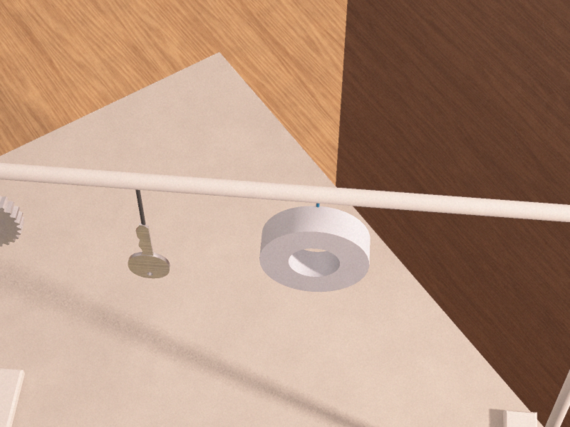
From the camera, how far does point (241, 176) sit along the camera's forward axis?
1.24 metres

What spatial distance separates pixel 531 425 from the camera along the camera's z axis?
1.06m

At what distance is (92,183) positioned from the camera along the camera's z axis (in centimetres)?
69.3

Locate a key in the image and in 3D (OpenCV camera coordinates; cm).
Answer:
[147,258], at (-9.0, 3.0, 76.0)

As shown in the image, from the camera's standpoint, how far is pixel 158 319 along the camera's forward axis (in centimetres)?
113.7

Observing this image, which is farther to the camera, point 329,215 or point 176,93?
point 176,93

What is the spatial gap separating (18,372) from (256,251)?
0.27 metres

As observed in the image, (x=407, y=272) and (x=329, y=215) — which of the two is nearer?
(x=329, y=215)

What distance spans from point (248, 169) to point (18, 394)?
13.55 inches

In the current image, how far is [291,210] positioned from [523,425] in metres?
0.46

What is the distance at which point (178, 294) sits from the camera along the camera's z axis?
45.41 inches

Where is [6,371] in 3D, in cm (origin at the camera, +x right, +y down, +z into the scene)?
(-26.3, 15.0, 108.9)

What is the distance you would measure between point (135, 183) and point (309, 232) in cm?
10.9

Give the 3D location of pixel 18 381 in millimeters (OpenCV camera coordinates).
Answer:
(-251, 158, 1084)

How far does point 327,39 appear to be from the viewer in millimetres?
2650

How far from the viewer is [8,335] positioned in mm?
1126

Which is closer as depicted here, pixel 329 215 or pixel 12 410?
pixel 329 215

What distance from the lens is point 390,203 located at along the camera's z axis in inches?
26.90
